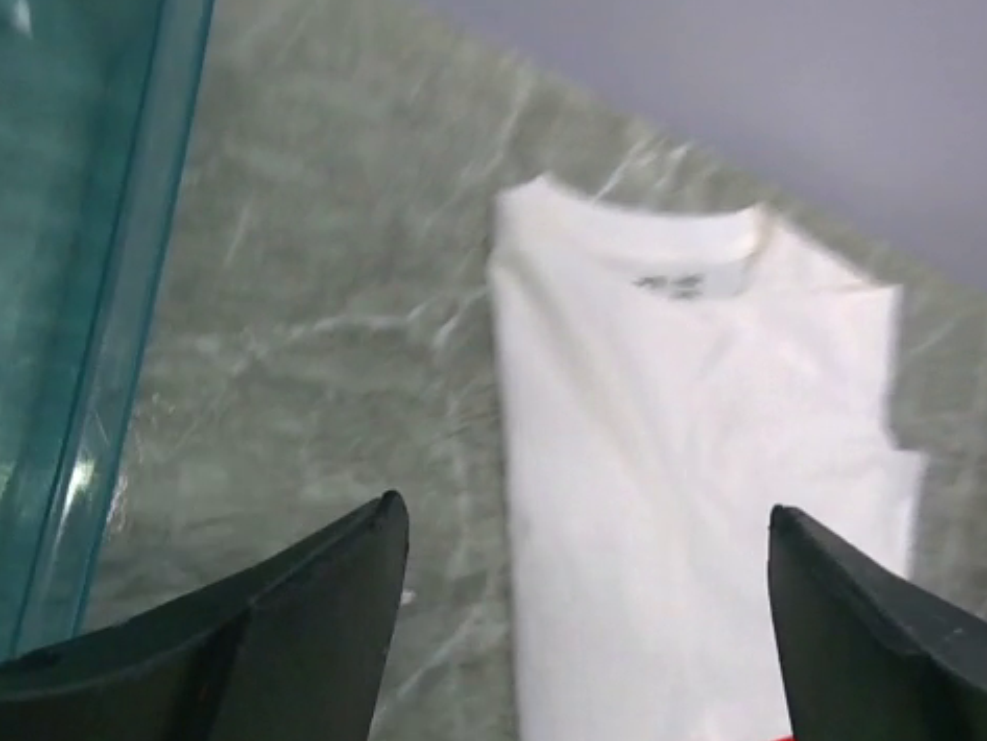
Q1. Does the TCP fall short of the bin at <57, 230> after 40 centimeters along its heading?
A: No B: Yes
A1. A

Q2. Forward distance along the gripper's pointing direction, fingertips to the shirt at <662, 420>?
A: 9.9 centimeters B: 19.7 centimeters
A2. B

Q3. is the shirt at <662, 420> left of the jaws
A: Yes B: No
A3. B

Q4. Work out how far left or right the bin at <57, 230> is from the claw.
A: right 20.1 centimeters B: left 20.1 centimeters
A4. B

